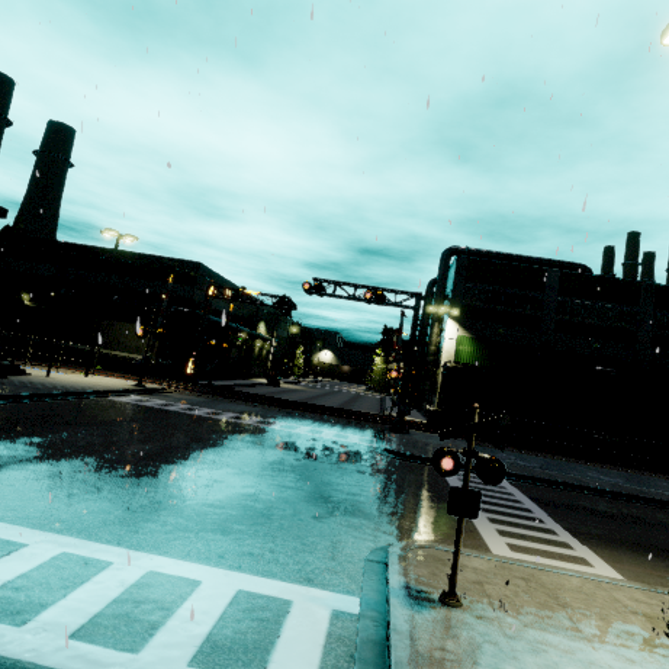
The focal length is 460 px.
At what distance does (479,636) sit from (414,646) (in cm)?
111

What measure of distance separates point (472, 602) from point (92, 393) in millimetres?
22918

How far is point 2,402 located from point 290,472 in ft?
39.9

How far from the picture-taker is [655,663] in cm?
628

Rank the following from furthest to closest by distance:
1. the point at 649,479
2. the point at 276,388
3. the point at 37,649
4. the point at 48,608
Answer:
the point at 276,388 → the point at 649,479 → the point at 48,608 → the point at 37,649

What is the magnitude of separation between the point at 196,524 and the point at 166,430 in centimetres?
1014

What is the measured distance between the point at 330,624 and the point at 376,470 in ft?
36.4

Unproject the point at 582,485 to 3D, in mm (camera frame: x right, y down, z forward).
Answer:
(10766, 6525, 20004)

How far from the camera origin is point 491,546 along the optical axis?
10907 mm

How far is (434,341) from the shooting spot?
41.2m

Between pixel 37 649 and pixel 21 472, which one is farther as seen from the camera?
pixel 21 472

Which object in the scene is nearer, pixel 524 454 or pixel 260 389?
pixel 524 454

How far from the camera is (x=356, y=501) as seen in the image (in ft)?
42.3

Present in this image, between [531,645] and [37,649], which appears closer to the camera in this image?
[37,649]

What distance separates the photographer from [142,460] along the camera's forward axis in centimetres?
1361

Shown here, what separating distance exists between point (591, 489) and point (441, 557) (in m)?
14.5

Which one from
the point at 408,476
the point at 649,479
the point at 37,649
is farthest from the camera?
the point at 649,479

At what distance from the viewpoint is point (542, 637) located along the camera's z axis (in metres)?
6.52

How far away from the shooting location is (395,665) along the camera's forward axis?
5.37m

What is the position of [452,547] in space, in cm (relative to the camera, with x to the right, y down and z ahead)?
(240, 431, 951)

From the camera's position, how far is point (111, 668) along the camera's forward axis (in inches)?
201

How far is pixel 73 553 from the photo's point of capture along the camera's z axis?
7465 mm

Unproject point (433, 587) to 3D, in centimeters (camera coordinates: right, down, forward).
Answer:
(161, 405, 761)
